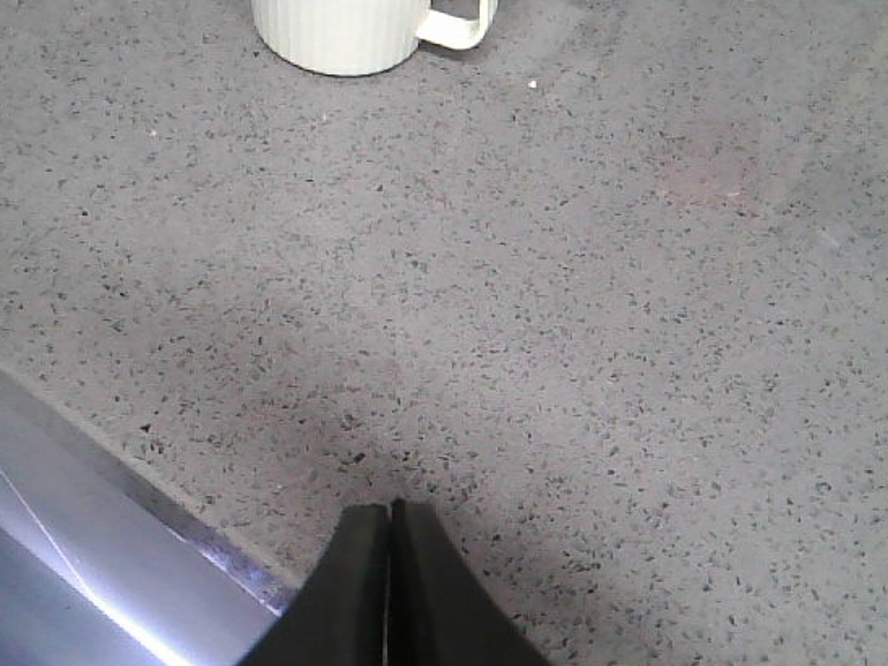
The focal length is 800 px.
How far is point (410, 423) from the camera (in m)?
0.251
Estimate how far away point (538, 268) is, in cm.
29.3
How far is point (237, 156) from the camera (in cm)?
30.5
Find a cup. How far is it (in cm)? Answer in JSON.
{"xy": [329, 36], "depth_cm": 31.6}
